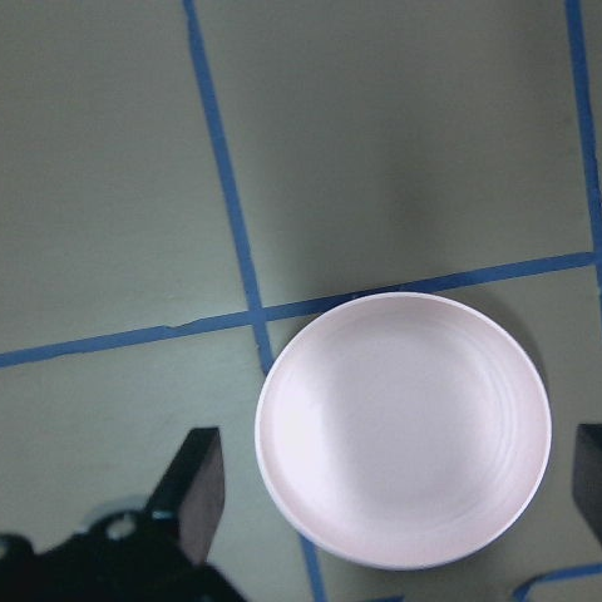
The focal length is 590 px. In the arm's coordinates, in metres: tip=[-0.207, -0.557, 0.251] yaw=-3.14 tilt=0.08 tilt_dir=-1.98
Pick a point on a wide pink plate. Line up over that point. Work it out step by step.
Wide pink plate: at (401, 427)
Where the gripper would land: (369, 313)
Error right in the picture ≈ 0.023 m
Error up in the picture ≈ -0.084 m
Picture right, in the arm's axes = (cos(yaw), sin(yaw)) = (cos(-3.14), sin(-3.14)) = (-1.000, -0.002)
Picture up, in the arm's axes = (-sin(yaw), cos(yaw)) = (0.002, -1.000)
Move = error right × picture right + error up × picture up = 0.023 × (-1.000, -0.002) + (-0.084) × (0.002, -1.000) = (-0.023, 0.084) m
Target = tip + move = (-0.207, -0.557) + (-0.023, 0.084) = (-0.230, -0.473) m
Length of the move = √((-0.023)² + 0.084²) = 0.087 m
Lined up before moving (within 0.02 m)? 0.087 ≥ 0.02, so no
